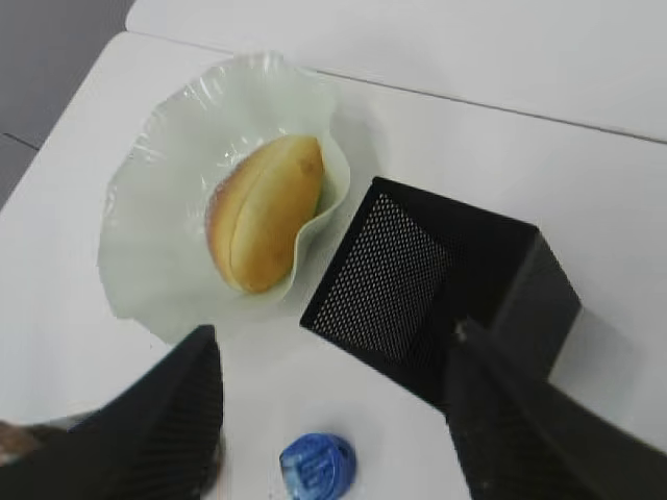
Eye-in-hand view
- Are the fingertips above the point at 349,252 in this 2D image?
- No.
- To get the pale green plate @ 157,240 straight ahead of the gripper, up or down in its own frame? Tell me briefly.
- The gripper should go down.
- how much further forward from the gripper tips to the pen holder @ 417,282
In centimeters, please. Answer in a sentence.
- The axial distance from the jaws to the pen holder @ 417,282 is 12.8 centimeters.
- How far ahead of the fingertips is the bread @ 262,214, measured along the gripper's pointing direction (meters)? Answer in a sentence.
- Measured along the approach axis, the fingertips are short of the bread @ 262,214 by 0.182 meters.
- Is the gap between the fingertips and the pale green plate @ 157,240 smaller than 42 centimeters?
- Yes.
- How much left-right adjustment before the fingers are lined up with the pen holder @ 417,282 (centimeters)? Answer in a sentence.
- The lateral move that lines the hand up with the pen holder @ 417,282 is 4.7 centimeters to the right.
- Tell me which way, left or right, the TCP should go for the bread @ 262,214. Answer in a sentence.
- For alignment with the bread @ 262,214, the direction of travel is left.
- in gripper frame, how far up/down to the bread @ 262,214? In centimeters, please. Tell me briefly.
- It's 4.3 centimeters down in the gripper's frame.
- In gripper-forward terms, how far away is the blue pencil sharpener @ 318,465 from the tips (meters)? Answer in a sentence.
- Depth-wise, along the approach, the blue pencil sharpener @ 318,465 lies in front of the fingers by 0.101 meters.
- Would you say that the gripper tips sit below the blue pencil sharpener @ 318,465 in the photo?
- No.
